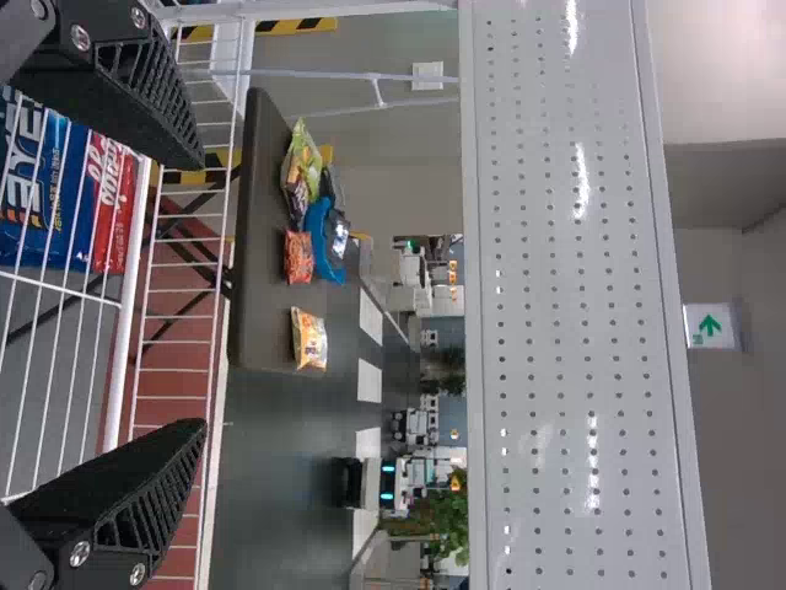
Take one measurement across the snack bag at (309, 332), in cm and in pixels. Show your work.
True size ≈ 16.4 cm
Endpoints: (308, 314), (312, 365)
Size in pixels = √((312 − 308)² + (365 − 314)²) = 51 px
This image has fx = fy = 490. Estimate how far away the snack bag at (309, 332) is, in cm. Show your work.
Depth = focal length × true size / size in pixels = 490 × 16.4 / 51 = 157.6 cm
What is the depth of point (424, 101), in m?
1.684
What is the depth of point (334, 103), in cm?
182.9
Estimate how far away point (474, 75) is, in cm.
49.5
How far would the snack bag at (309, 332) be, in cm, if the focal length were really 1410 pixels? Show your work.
Depth = focal length × true size / size in pixels = 1410 × 16.4 / 51 = 453.4 cm
